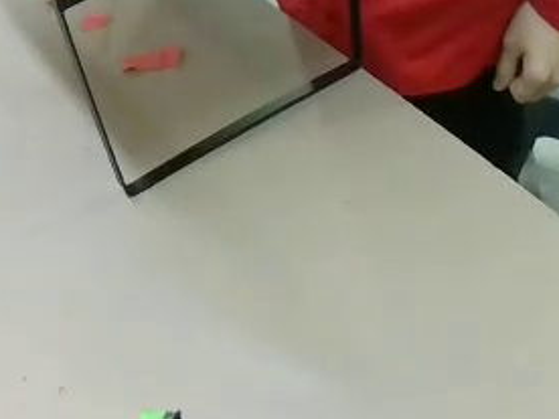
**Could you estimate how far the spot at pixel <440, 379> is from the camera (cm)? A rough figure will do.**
38 cm.

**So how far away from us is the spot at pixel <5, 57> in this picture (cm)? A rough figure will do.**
62 cm.

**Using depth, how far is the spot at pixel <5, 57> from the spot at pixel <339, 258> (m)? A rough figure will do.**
0.38 m.

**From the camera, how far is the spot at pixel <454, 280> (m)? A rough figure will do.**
0.42 m.

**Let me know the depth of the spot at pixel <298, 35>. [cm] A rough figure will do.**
60 cm.

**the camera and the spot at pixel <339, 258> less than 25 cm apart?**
Nope.

